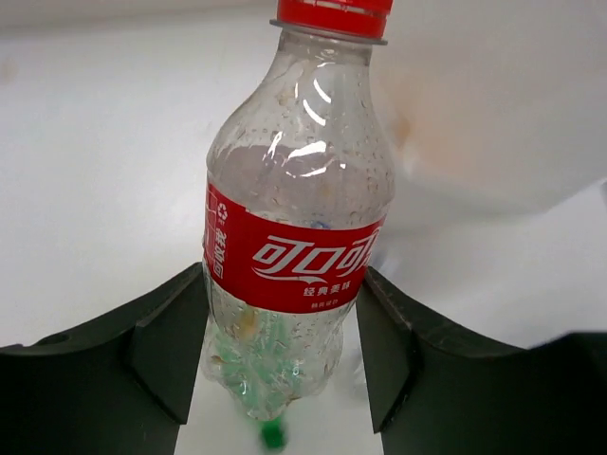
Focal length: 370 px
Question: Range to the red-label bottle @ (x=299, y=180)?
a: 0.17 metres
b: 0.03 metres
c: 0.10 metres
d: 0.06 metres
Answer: c

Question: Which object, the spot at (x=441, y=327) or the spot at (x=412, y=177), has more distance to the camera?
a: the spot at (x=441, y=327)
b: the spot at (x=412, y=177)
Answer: b

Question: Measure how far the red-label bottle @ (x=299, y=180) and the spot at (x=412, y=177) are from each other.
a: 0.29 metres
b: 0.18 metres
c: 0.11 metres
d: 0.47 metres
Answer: d

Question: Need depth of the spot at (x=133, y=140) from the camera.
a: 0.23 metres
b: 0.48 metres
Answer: b

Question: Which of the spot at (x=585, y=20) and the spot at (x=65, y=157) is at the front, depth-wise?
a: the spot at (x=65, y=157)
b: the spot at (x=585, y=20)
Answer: b

